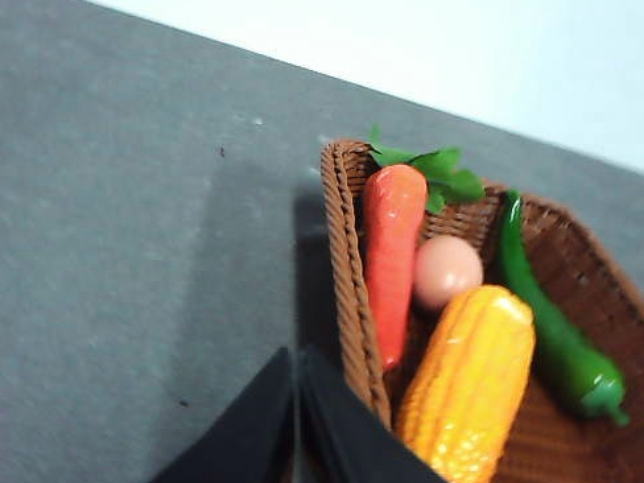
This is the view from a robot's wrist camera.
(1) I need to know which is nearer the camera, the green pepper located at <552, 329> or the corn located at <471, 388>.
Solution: corn
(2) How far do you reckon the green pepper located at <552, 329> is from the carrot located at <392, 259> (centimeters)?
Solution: 10.1
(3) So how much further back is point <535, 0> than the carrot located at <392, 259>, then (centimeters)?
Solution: 37.1
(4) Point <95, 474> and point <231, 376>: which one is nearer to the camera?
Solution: point <95, 474>
